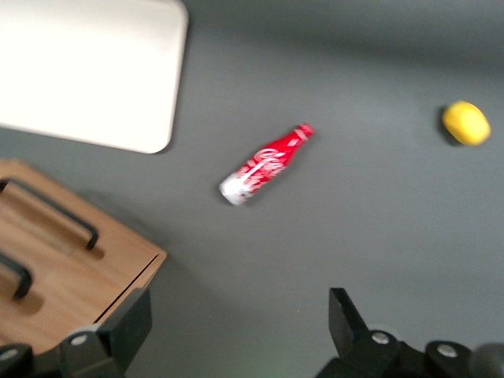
> Next: overall length of the yellow lemon near (465, 120). Roughly is fine.
A ruler laid along the yellow lemon near (465, 120) would read about 8cm.
> Report the point-to-point distance between the yellow lemon near (465, 120) and the handle near (5, 180). Roughly is fine.
The handle near (5, 180) lies at a distance from the yellow lemon near (465, 120) of about 75cm.
> Tell me the distance from the viewpoint to the yellow lemon near (465, 120). Roughly is fine.
The yellow lemon near (465, 120) is at a depth of 52cm.
